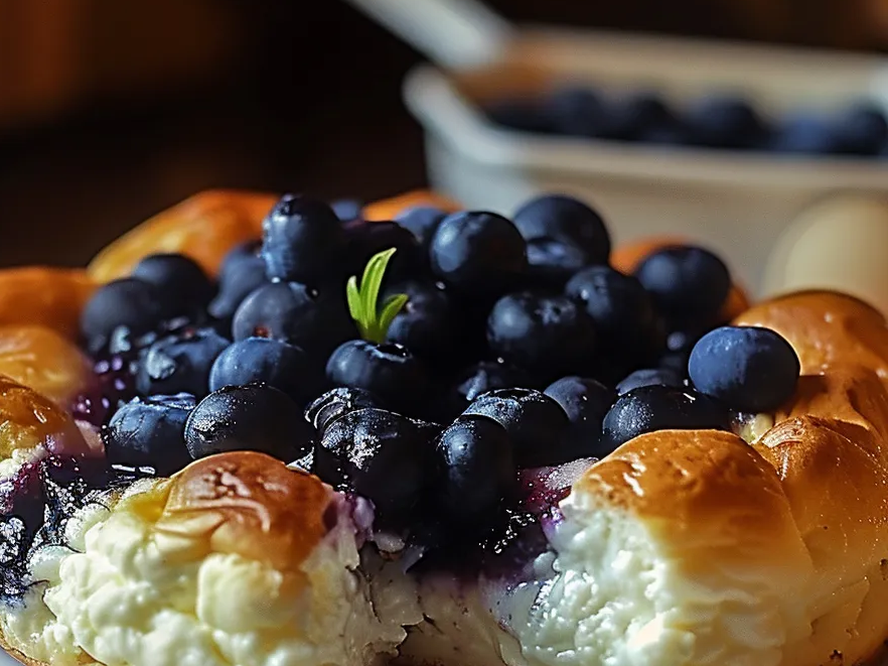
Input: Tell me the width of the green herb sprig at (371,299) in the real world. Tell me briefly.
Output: Close to 0.8 cm.
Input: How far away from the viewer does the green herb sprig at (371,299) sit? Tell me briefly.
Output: Its depth is about 29.6 cm.
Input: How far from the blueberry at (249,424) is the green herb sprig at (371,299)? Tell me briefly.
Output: Looks like 3.1 cm.
